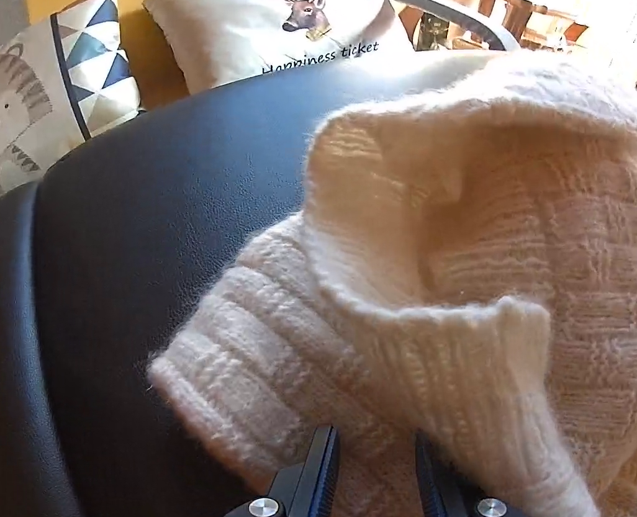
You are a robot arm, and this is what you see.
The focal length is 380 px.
**How much farther away does the surface at 140,319 sit than the surface at 362,444? In m, please. Answer in JSON.**
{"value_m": 0.103}

**what's the gap in depth from the surface at 58,450 to the surface at 189,167
In m, please. Answer in JSON.**
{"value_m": 0.124}

**How far apart are the surface at 142,422 and the surface at 209,53 in real space, point to point? In m, please. Answer in JSON.**
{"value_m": 0.639}

**I want to know how far the surface at 66,195 is from the camera. In m, please. Answer in JSON.**
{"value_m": 0.276}

**Is it the case that the surface at 142,422 lies farther from the camera than the surface at 209,53? Answer in JSON.**
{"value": false}

**What distance is there between the surface at 362,444 and the surface at 189,167? In m, please. Answer in JSON.**
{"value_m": 0.247}

